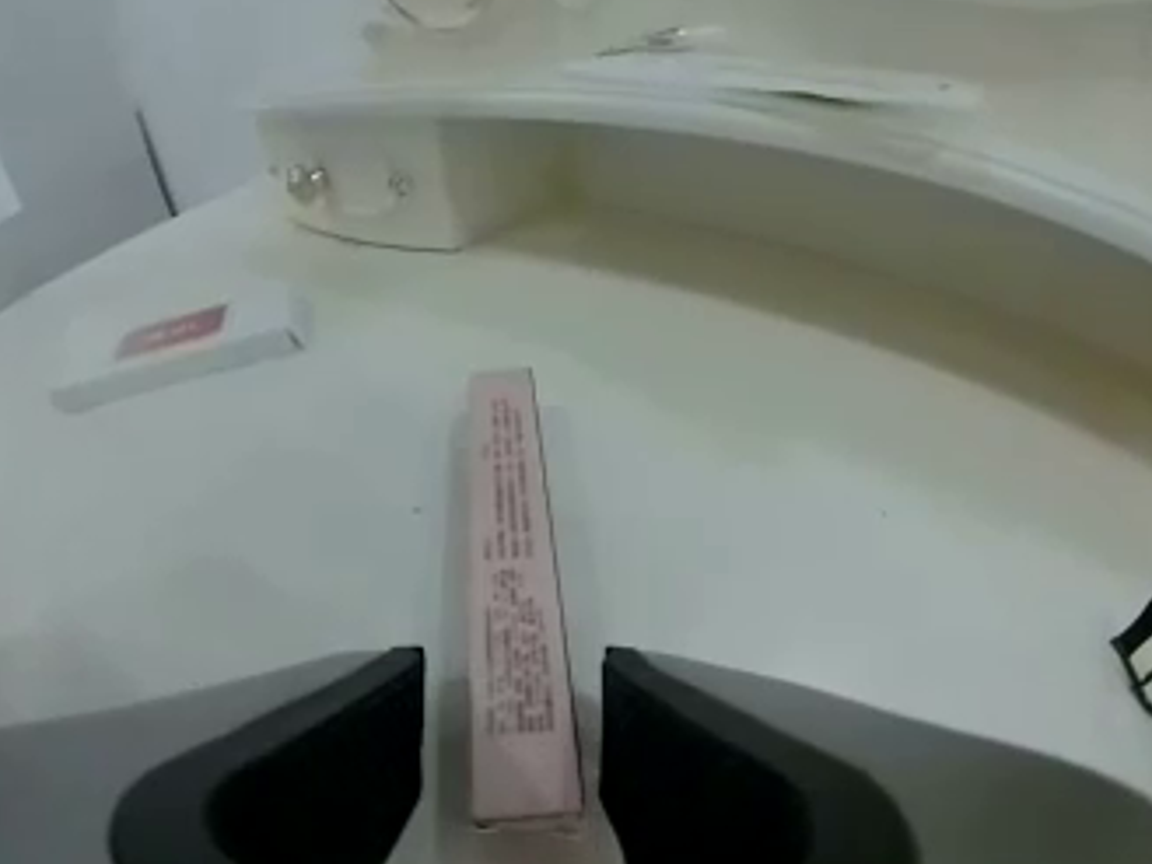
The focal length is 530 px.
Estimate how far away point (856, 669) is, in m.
0.105
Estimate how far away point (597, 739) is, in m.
0.112
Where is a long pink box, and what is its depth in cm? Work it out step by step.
Location: (512, 564)
Opposite edges: (460, 601), (562, 595)
Size in the image = √((562 − 460)² + (601 − 595)²) = 102 px
Real size ≈ 2.4 cm
Distance from the camera = focal length × real size / size in the image = 530 × 2.4 / 102 = 12.5 cm
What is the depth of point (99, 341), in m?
0.220
